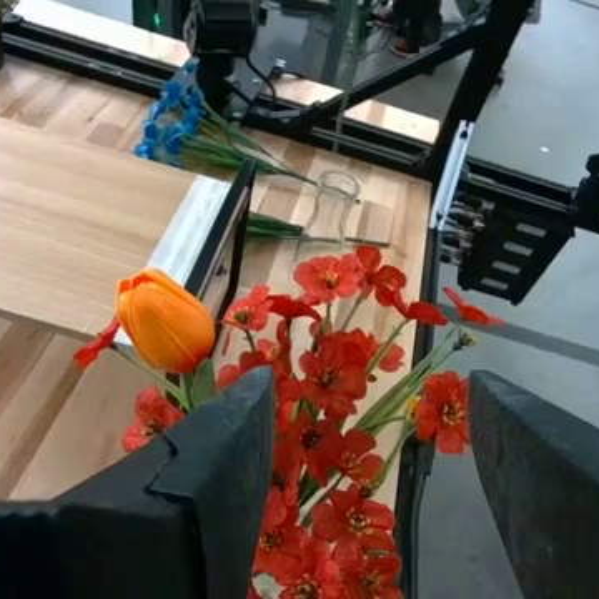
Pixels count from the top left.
**Question:** tcp to the red flowers located at x=335, y=375 along the approach axis, how far
Give it in mm. Roughly is fine. Say it as you would aloud.
**Answer:** one hundred thirty millimetres

**Question:** State the lateral offset of the red flowers located at x=335, y=375 with respect to the gripper tips. Give it in mm. Roughly is fine. Say it as you would aloud.
**Answer:** left eight millimetres

